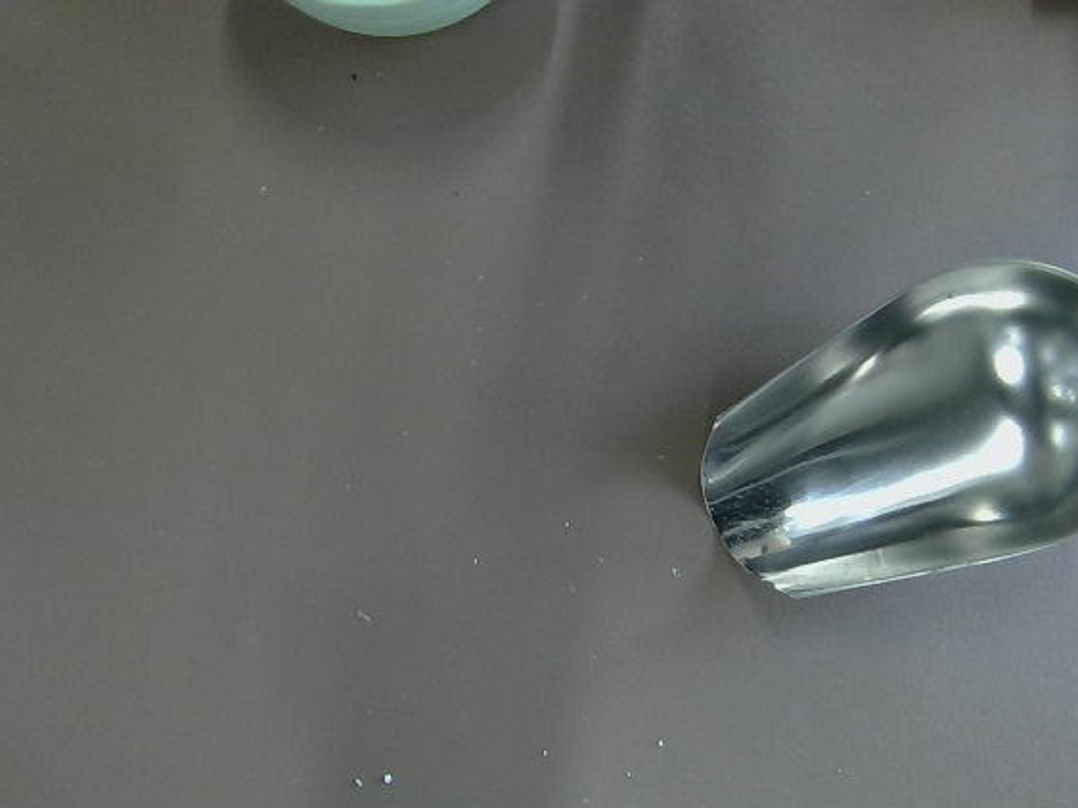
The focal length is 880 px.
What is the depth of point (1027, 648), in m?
0.32
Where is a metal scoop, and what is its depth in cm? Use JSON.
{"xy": [939, 431], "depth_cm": 30.2}
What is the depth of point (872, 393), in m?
0.30
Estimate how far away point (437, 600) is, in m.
0.33
